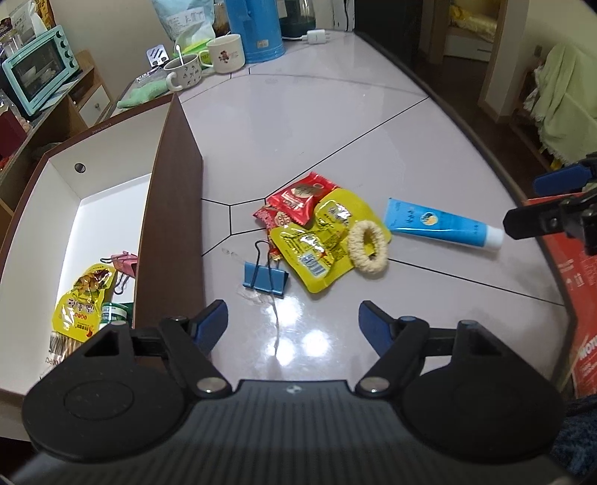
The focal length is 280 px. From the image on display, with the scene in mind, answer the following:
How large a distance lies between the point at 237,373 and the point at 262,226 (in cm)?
16.1

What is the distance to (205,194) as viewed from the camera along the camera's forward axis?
349mm

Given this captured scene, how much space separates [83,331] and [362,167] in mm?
398

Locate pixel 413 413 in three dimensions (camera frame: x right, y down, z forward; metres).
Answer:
(0.026, 0.038, 0.047)

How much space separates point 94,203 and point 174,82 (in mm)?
333

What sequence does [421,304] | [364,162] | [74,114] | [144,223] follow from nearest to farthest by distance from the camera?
1. [144,223]
2. [421,304]
3. [364,162]
4. [74,114]

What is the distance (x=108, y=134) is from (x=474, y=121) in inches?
83.45

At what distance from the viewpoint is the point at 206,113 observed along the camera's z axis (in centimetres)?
46.7

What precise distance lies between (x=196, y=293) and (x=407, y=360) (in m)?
0.218

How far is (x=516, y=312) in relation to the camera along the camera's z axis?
0.222 metres

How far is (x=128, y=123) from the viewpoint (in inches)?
11.97

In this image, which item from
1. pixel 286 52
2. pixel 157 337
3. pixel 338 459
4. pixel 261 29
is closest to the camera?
pixel 338 459

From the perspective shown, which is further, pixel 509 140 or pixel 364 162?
pixel 509 140

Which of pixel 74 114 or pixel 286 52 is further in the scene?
pixel 74 114

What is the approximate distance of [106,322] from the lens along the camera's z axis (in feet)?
0.739

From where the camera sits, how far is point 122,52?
3.034ft

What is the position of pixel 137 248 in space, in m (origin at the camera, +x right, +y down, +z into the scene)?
(-0.196, 0.013, 0.309)

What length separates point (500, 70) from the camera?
130.1 cm

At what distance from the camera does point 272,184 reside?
34.7 cm

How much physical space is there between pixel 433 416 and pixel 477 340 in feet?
0.138

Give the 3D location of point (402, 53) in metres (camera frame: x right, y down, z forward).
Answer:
(0.435, -0.737, 0.873)

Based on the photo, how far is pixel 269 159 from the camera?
14.69 inches
